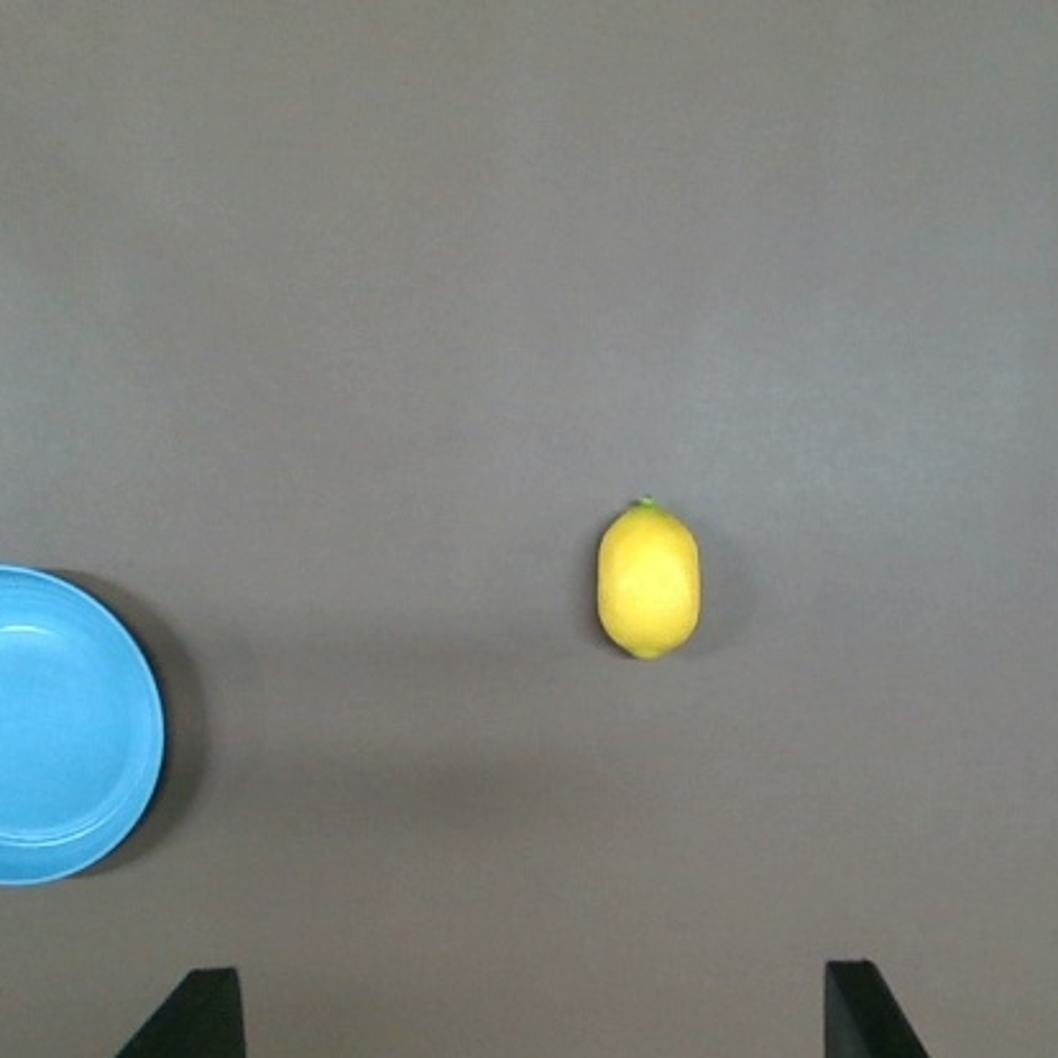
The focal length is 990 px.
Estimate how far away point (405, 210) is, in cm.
58.9
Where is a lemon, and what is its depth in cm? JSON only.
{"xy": [650, 594], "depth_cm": 54.9}
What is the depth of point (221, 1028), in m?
0.14
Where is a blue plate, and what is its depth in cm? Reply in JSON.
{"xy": [1, 709], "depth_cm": 61.7}
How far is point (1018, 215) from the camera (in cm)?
58.3
